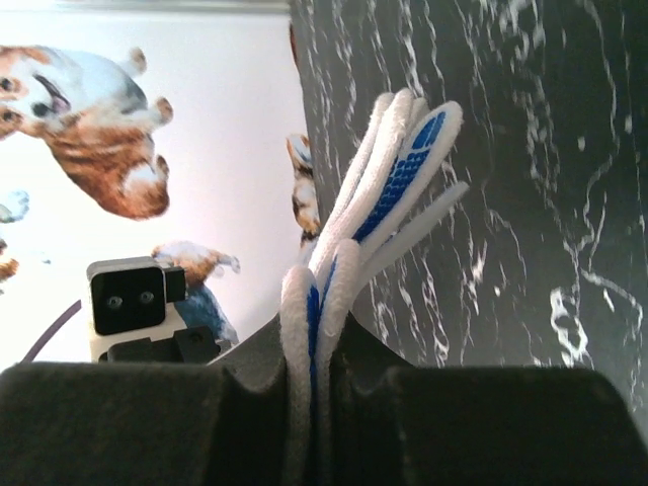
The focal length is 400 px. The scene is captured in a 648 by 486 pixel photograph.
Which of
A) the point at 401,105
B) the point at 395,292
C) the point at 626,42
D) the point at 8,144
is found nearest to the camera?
the point at 401,105

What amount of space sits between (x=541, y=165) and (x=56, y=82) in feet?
2.577

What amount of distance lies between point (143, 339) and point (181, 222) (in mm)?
560

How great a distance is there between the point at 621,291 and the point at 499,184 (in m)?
0.109

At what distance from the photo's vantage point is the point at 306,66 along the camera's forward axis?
2.303 ft

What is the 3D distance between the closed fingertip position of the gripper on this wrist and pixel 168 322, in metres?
0.146

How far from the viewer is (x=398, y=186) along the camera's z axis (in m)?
0.115

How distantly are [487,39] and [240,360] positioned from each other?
0.294 meters

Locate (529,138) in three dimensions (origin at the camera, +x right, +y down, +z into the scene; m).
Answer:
(0.134, -0.072, 0.258)

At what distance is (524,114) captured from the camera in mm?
258

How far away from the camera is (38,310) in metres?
0.672

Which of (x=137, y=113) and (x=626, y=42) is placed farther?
(x=137, y=113)

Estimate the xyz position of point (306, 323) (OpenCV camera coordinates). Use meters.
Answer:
(-0.004, 0.018, 0.095)

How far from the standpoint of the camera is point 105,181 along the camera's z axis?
27.89 inches

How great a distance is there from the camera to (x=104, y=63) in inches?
27.93

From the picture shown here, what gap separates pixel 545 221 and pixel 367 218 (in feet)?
0.629

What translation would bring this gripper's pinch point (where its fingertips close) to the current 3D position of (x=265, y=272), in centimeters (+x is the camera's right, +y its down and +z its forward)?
(-11.5, 3.1, 64.3)

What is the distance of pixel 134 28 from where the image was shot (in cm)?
72.3

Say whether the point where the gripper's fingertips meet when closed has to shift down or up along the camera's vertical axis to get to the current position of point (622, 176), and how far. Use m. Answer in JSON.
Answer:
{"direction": "up", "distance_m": 0.056}

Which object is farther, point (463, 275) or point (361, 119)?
point (361, 119)

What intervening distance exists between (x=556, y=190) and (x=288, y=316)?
21.8 cm

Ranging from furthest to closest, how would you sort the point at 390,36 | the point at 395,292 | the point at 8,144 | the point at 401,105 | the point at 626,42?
the point at 8,144, the point at 395,292, the point at 390,36, the point at 626,42, the point at 401,105

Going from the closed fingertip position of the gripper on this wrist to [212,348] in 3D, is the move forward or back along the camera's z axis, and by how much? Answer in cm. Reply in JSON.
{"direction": "forward", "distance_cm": 7.9}

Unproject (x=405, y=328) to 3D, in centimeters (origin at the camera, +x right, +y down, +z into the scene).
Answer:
(9.6, 9.7, 47.3)

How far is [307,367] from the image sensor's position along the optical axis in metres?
0.082

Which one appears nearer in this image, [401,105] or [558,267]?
[401,105]

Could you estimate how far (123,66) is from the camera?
0.718m
